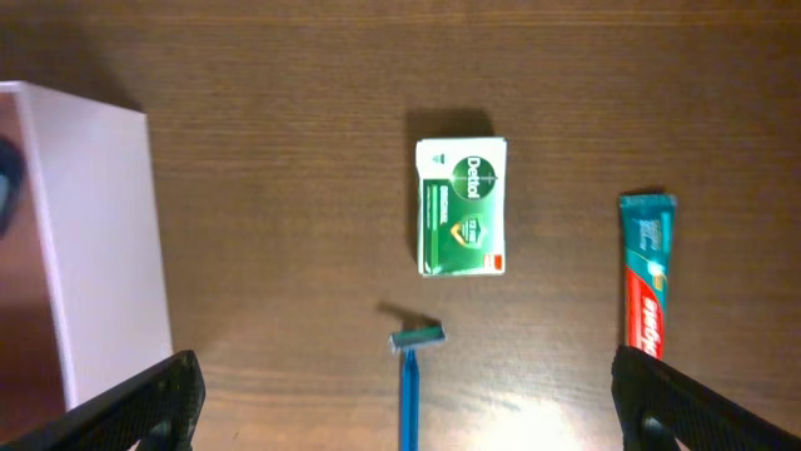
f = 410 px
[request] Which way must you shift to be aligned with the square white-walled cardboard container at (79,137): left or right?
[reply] left
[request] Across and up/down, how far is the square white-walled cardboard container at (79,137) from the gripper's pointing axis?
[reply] 173 millimeters to the left / 24 millimeters up
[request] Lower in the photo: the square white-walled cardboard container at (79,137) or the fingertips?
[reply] the fingertips
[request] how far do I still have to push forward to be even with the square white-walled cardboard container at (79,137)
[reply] 144 millimeters
